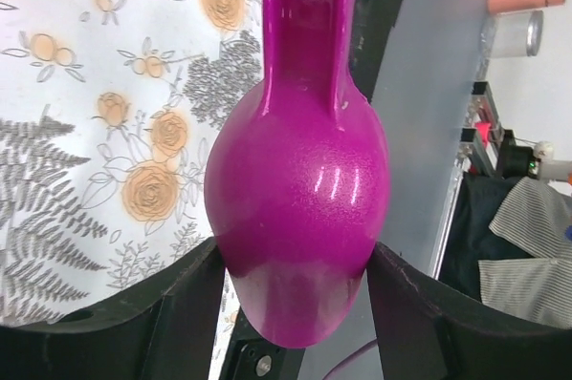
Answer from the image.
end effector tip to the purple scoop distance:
54 mm
